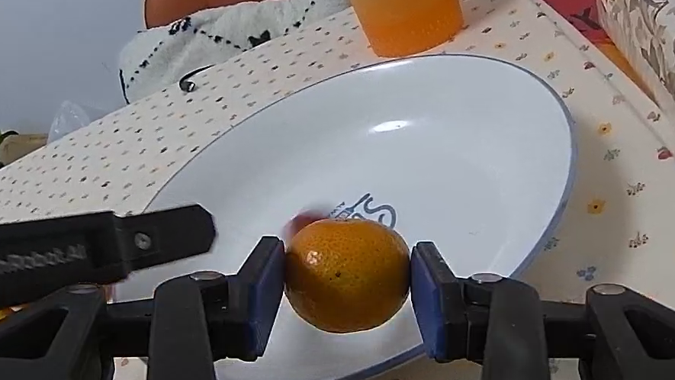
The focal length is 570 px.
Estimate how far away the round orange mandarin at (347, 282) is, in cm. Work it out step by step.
Physical size: about 2.8 cm
Edge pixels: (347, 218), (347, 333)
Size in the image = 333 - 218 = 115 px
Distance from the camera = focal length * physical size / size in the image = 570 * 2.8 / 115 = 13.9 cm
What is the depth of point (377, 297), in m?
0.128
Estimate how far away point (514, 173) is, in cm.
22.5
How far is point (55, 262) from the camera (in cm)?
11.5
